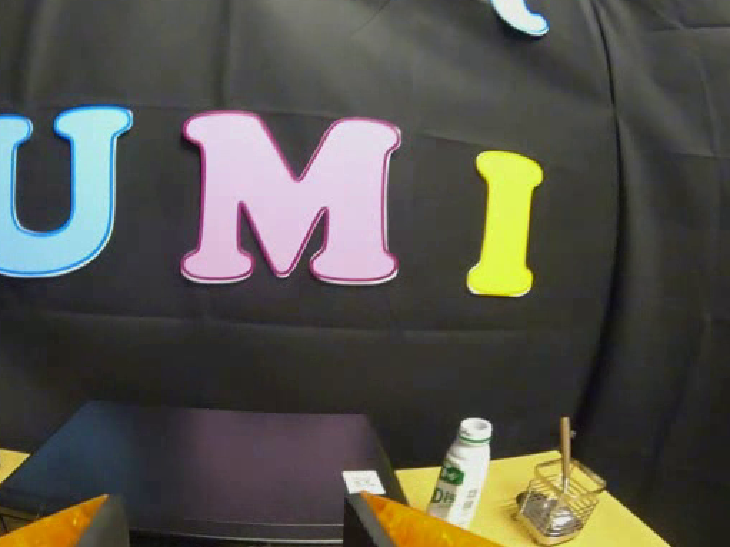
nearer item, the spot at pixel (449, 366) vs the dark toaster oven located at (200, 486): The dark toaster oven located at (200, 486)
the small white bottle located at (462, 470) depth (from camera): 48 cm
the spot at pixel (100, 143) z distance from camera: 64 cm
